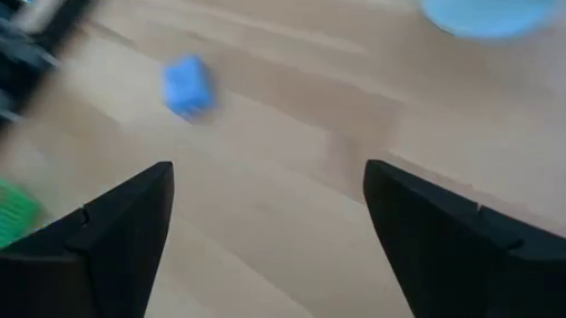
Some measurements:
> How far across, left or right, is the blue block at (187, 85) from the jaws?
left 0.069 m
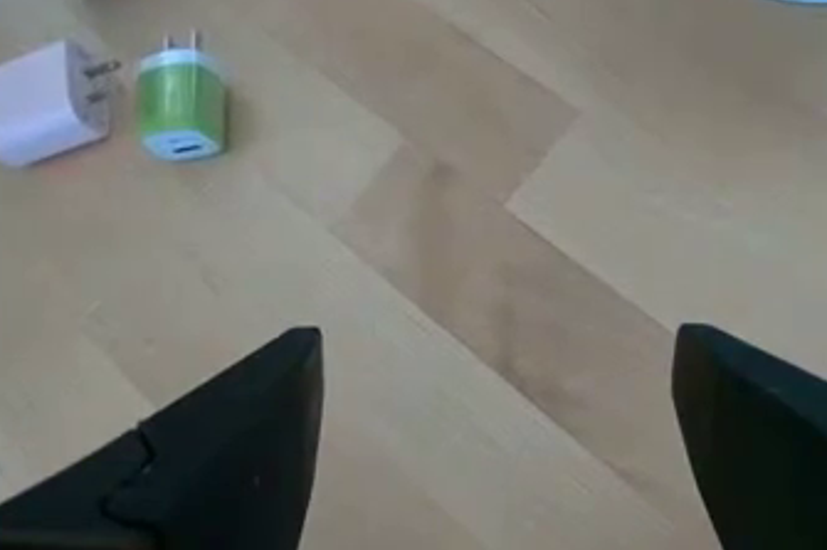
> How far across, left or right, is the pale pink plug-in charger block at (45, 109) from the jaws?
left 0.169 m
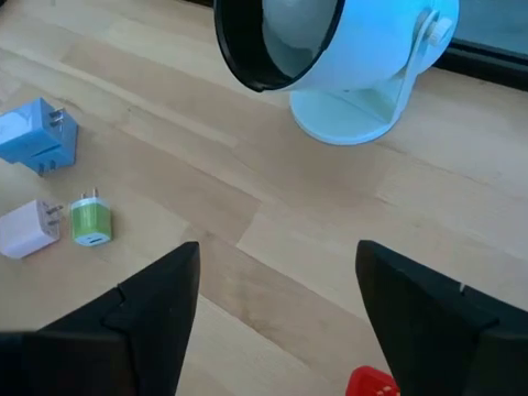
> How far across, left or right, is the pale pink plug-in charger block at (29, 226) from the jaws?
left 0.212 m
